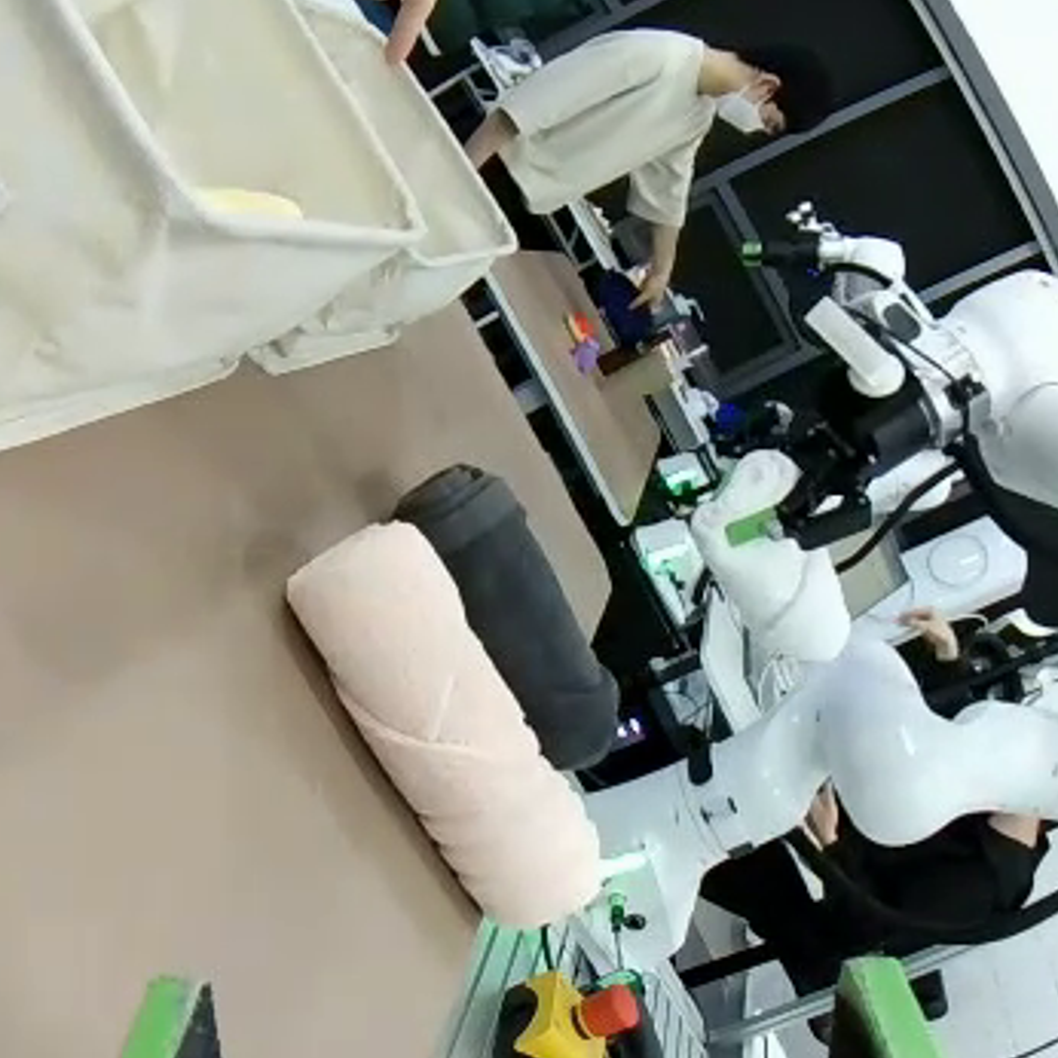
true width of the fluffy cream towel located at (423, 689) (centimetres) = 7.2
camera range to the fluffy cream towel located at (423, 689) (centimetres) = 51.7
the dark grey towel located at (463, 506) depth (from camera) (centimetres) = 65.7
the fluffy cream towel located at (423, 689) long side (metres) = 0.216
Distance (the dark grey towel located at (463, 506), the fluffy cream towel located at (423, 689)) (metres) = 0.178
